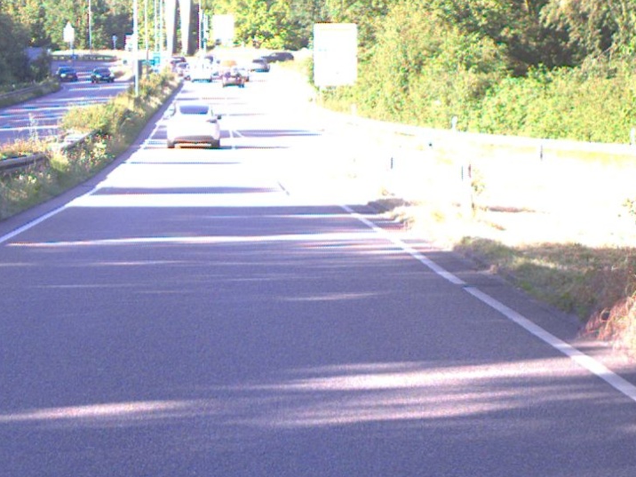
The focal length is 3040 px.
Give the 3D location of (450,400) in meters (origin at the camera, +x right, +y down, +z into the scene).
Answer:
(0.74, 0.90, 17.11)

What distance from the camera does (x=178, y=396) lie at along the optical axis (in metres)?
17.1

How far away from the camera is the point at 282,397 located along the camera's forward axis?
17.1 metres

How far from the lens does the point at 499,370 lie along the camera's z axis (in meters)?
19.2

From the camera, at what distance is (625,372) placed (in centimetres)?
1926

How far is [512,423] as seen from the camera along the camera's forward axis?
15.8 meters

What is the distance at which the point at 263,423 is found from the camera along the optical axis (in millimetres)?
15671

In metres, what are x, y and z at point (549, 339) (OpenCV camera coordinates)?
(1.66, 0.72, 22.05)

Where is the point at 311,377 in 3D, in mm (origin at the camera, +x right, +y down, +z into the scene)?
(-44, 834, 18437)

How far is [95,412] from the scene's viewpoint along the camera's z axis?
1602 centimetres

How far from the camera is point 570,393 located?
57.9ft

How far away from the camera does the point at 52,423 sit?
15.4m
